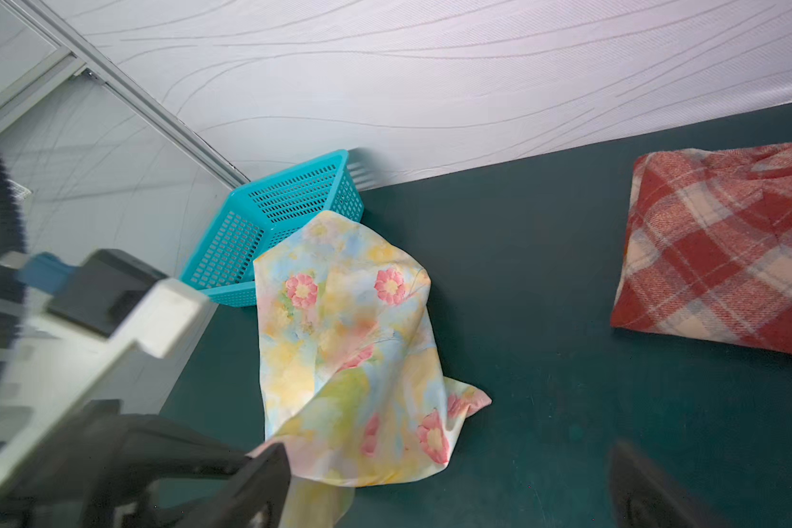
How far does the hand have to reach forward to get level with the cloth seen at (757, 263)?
7.8 in
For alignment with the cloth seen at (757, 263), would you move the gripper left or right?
Right
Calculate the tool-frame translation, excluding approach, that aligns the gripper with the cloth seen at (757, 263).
Right by 11.2 in; down by 1.2 in
